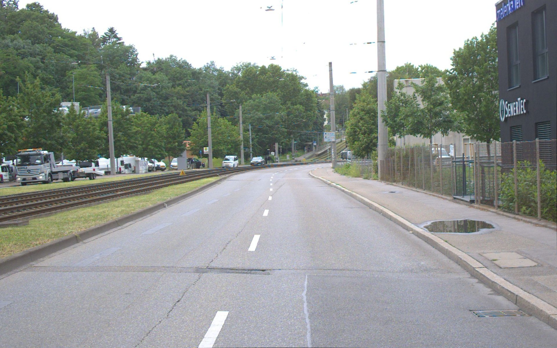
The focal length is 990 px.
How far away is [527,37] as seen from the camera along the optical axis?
37.4m

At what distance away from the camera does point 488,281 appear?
40.9 ft

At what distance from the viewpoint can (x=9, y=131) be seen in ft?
257

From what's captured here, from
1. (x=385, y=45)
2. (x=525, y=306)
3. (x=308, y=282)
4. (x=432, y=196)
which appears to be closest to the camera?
(x=525, y=306)

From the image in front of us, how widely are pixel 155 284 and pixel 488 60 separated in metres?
47.8

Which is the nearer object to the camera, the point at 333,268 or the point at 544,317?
the point at 544,317

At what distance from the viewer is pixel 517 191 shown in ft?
71.2

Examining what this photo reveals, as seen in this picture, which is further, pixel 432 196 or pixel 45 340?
pixel 432 196

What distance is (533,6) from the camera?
3561cm

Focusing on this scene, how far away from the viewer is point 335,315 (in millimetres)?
9756

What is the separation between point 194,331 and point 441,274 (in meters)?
5.65

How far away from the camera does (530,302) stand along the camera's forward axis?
10.2 metres

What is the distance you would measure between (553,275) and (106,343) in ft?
20.3

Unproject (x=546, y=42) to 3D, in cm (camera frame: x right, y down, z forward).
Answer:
(937, -441, 3451)

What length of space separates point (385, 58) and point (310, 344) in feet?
161

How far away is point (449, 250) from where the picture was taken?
15790mm

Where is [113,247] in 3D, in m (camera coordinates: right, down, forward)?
(-2.71, 1.28, 16.55)

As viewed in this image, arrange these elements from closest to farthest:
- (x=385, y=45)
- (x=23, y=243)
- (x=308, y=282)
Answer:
(x=308, y=282) → (x=23, y=243) → (x=385, y=45)

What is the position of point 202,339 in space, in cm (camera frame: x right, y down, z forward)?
(-63, 143, 846)

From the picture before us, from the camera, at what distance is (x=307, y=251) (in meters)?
16.0

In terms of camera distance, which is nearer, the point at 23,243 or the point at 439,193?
the point at 23,243

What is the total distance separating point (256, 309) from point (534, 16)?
27837 millimetres

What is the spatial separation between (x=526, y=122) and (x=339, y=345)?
3043cm
